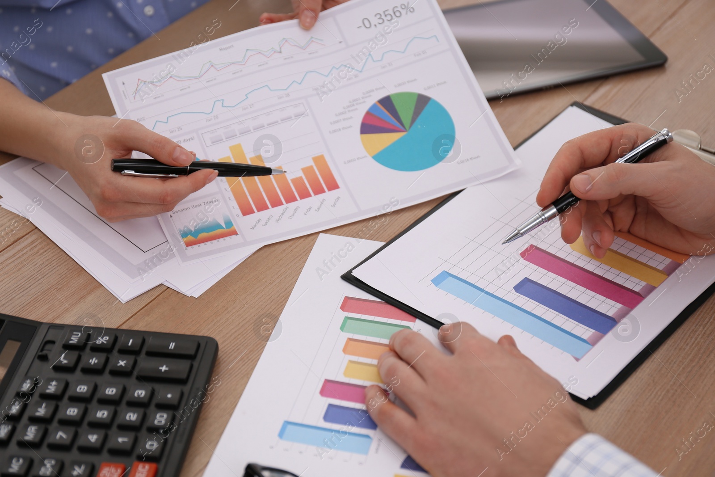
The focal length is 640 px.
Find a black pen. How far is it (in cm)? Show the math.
Pixel: (191, 167)
Endpoints: (111, 167), (284, 171)
Span in the image = sqrt((284 - 111)^2 + (171 - 167)^2) = 173 px
True span: about 12.6 cm
Depth = focal length * true span / span in the image = 640 * 12.6 / 173 = 46.6 cm
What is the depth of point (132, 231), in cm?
47.8
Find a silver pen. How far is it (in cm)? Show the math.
Pixel: (574, 200)
Endpoints: (501, 243), (670, 132)
Span in the image = sqrt((670 - 501)^2 + (243 - 132)^2) = 202 px
True span: about 14.3 cm
Depth = focal length * true span / span in the image = 640 * 14.3 / 202 = 45.3 cm
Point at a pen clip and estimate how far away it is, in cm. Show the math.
Pixel: (148, 175)
Endpoints: (121, 173), (178, 176)
Span in the image = sqrt((178 - 121)^2 + (176 - 173)^2) = 57 px
True span: about 4.2 cm
Depth = focal length * true span / span in the image = 640 * 4.2 / 57 = 47.2 cm
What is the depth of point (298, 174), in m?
0.495
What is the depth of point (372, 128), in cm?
51.3
